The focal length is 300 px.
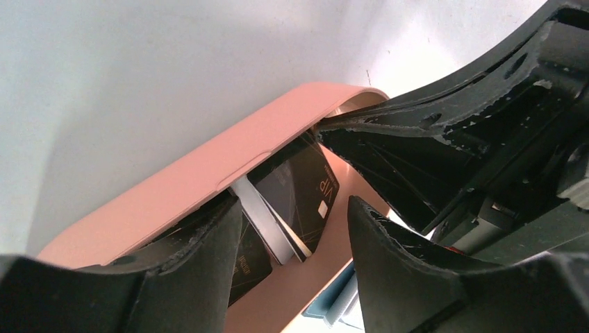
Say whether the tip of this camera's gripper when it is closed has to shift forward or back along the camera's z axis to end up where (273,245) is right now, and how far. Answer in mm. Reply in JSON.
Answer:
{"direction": "forward", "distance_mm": 27}

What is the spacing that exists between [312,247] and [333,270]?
2.0cm

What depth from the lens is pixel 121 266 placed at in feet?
0.219

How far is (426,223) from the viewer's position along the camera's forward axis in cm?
14.3

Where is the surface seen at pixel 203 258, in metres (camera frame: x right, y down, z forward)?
(-0.028, 0.028, 0.090)

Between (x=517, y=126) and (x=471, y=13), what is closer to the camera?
(x=517, y=126)

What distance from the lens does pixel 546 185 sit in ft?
0.284

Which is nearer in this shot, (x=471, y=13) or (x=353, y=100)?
(x=353, y=100)

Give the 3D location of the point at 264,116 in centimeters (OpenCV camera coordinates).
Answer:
(-1.5, -2.4, 14.0)

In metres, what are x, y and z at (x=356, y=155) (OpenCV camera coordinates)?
(0.033, -0.007, 0.162)

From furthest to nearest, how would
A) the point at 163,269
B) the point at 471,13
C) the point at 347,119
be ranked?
the point at 471,13 → the point at 347,119 → the point at 163,269

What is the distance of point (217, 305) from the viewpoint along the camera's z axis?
0.344 feet

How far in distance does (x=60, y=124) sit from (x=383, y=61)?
0.629 ft

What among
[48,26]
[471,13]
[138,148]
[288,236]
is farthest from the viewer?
[471,13]

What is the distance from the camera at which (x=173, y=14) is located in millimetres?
118

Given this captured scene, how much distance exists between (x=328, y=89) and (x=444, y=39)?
0.175 m

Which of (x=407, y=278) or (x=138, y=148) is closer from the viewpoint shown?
(x=407, y=278)

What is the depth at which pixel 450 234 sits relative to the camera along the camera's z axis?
0.118 m

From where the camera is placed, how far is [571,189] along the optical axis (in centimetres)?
6.5

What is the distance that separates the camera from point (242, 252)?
0.166 m

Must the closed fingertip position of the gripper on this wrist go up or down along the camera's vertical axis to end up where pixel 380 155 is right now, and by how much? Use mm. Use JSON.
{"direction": "up", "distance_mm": 24}

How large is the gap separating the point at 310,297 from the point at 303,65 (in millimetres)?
131

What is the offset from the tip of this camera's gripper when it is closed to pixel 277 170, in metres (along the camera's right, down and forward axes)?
(-0.009, -0.016, 0.014)

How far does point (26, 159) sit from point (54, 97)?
0.077ft

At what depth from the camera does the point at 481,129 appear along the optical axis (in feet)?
0.306

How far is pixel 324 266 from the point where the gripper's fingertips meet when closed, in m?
0.056

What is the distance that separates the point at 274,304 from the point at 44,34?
6.16 inches
